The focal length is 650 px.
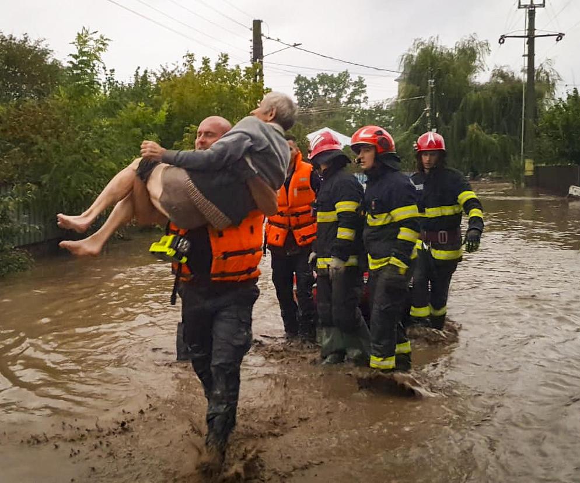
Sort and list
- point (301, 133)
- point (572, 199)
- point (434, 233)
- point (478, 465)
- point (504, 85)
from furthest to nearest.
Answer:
point (504, 85) → point (301, 133) → point (572, 199) → point (434, 233) → point (478, 465)

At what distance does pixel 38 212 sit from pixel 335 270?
8027mm

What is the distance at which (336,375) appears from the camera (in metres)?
5.36

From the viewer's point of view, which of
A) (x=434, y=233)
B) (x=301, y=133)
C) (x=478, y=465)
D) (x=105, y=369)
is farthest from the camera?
(x=301, y=133)

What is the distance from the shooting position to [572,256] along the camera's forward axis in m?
11.2

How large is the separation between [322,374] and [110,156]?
8.55 meters

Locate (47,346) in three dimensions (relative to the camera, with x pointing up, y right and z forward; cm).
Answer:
(-100, -230, 618)

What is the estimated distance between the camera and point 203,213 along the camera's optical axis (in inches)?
133

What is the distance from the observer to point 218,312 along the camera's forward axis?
3664mm

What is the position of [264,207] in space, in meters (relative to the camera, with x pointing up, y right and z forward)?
(0.19, -0.14, 3.60)

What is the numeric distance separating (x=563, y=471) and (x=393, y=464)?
92 centimetres

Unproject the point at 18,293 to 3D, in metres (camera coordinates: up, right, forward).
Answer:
(-0.70, -3.63, 8.70)

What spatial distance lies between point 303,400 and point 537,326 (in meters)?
3.06

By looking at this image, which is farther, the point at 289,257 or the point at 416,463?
the point at 289,257

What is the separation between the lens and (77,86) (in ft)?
40.7

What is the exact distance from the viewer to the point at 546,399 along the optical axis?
4.63 m

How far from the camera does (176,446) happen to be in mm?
3912

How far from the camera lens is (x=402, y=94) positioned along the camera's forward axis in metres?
38.2

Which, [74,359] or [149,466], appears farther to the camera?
[74,359]

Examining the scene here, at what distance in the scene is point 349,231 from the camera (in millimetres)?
5301

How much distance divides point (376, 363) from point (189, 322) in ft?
6.36

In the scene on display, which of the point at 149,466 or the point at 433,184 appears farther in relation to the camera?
the point at 433,184

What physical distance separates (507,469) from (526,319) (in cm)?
365
